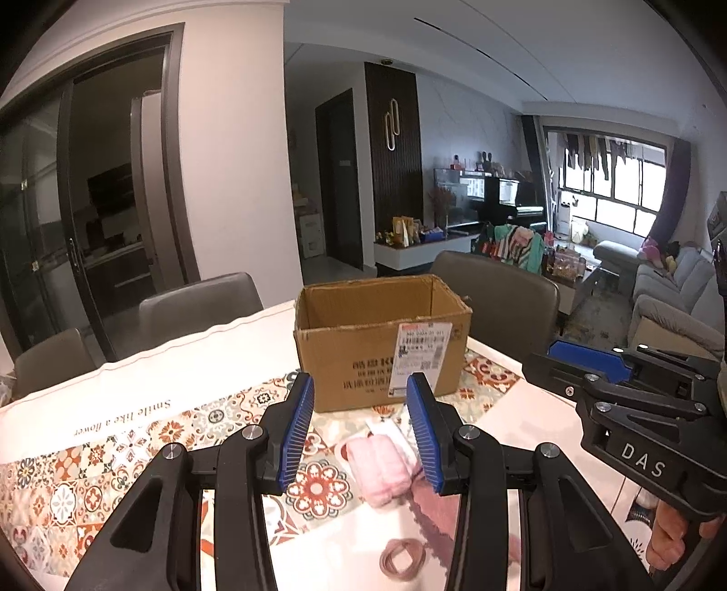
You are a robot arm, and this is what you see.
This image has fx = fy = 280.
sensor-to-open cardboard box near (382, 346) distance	355 millimetres.
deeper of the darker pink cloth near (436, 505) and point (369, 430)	Point (369, 430).
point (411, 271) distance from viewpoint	2730 millimetres.
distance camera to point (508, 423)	349 millimetres.
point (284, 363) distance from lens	524 millimetres.
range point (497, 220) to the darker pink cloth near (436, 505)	3878 millimetres.
